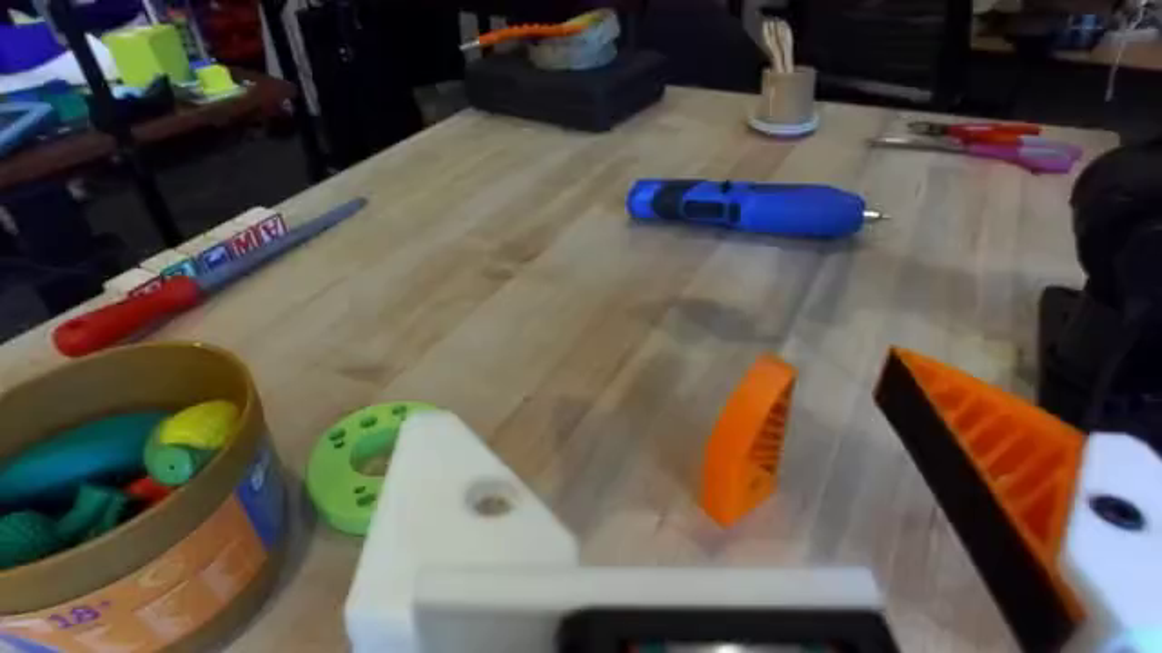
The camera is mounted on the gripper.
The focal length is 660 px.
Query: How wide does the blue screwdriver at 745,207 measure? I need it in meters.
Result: 0.044
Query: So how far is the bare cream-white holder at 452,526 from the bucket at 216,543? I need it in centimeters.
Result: 18.1
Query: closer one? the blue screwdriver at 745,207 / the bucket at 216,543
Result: bucket
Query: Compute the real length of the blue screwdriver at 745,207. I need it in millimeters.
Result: 230
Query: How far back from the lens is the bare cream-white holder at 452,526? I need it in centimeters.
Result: 15.4
